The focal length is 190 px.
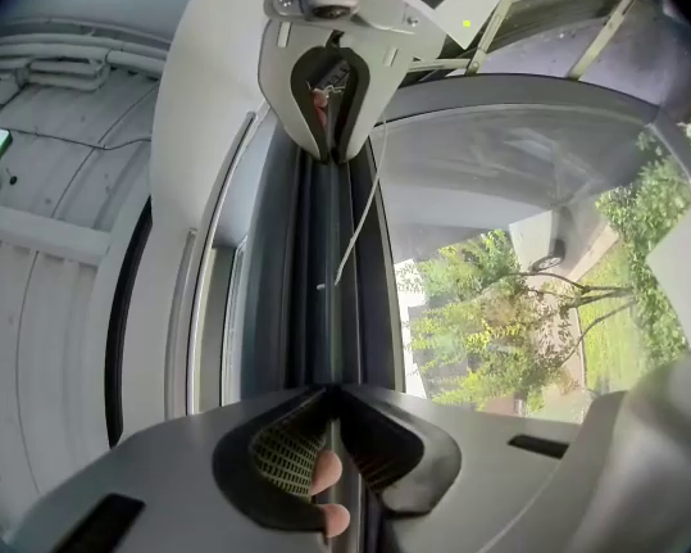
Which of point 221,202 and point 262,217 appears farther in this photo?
point 221,202

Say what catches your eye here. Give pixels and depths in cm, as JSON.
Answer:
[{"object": "bar", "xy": [321, 282], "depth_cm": 12.8}]

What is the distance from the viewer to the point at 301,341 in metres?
0.117

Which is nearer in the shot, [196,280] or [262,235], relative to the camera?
[262,235]

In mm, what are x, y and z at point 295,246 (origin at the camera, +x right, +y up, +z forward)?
(-36, 22, 138)

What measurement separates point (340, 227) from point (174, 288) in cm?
74.3

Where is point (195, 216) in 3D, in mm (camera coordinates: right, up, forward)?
(-526, 222, 567)

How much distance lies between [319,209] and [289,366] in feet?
0.377

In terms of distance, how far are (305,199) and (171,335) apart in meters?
0.706

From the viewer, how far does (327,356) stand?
11.2 cm

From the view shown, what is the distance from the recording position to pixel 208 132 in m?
0.316

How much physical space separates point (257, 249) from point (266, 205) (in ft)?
0.126

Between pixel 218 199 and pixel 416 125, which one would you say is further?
pixel 416 125

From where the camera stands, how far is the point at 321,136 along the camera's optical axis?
0.131 m

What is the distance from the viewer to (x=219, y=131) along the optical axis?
1.054 ft

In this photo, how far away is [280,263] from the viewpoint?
129 mm

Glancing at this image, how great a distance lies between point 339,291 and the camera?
127mm

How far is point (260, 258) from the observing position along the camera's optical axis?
0.129 m
